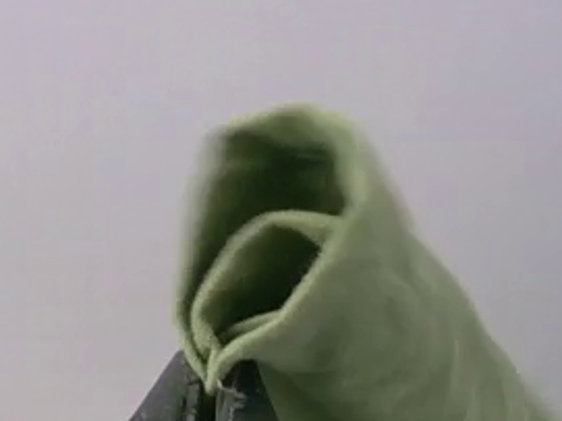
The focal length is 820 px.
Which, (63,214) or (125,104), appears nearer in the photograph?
(125,104)

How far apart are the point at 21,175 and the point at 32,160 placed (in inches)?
0.58

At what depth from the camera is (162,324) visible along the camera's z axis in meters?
0.612

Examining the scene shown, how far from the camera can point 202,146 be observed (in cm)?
51.6

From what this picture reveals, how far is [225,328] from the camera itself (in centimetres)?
13.7

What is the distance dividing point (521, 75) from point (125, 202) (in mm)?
260

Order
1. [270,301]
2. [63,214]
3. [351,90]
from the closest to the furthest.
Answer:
[270,301], [351,90], [63,214]

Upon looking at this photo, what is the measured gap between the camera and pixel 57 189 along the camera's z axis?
1.773 feet

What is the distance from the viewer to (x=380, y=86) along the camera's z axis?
1.599ft

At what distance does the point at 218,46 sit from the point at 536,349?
13.10 inches

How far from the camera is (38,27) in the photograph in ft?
1.566

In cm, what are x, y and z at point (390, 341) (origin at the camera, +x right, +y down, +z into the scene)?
(1.9, 2.3, 14.2)

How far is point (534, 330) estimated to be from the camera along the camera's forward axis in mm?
604

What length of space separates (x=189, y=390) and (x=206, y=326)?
0.62 inches

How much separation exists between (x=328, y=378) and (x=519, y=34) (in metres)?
0.371

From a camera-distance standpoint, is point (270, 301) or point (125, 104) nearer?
point (270, 301)

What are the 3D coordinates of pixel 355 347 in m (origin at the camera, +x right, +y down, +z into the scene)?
(0.013, 0.023, 0.138)

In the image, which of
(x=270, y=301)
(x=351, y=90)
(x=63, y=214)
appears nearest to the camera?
(x=270, y=301)

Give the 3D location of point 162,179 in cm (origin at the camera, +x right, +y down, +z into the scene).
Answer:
(-7.7, -2.0, 53.2)

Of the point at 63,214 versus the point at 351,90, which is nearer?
the point at 351,90

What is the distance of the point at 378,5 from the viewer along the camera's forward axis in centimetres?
46.0

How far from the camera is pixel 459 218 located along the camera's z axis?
54.4cm

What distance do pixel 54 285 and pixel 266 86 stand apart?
0.227 metres
